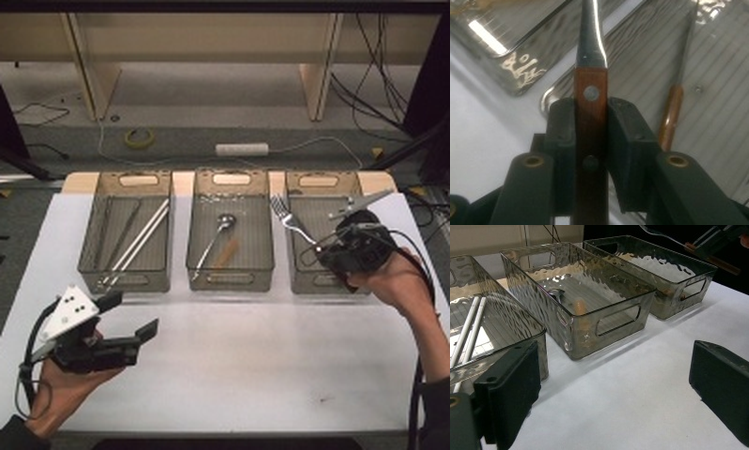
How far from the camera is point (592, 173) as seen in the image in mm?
89

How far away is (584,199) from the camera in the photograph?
0.088m

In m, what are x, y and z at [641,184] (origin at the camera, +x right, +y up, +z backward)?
(0.011, -0.020, -0.075)

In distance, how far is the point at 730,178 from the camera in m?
0.238

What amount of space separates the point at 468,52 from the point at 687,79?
8.36 inches

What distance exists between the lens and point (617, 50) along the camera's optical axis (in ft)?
0.851

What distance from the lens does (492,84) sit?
231 millimetres

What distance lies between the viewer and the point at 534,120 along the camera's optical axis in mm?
228

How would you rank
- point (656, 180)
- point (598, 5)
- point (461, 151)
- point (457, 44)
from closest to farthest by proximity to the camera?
point (656, 180) < point (598, 5) < point (461, 151) < point (457, 44)

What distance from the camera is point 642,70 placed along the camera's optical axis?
257mm

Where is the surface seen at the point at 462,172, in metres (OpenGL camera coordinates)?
(-0.113, -0.050, -0.205)

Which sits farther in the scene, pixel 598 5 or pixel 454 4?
pixel 454 4

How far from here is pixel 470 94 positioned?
226 mm

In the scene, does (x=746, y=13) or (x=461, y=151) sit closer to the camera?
(x=461, y=151)

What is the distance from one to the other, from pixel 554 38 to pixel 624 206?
157 mm

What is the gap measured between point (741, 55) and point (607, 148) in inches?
9.56

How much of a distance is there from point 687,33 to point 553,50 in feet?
0.473

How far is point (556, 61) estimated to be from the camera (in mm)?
241

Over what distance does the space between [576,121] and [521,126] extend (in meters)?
0.150

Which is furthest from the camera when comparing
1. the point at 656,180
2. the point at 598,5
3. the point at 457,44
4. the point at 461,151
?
the point at 457,44

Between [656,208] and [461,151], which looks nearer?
[656,208]

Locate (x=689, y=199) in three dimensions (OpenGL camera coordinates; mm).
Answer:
(18, -18, -57)

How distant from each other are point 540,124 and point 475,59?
90 millimetres
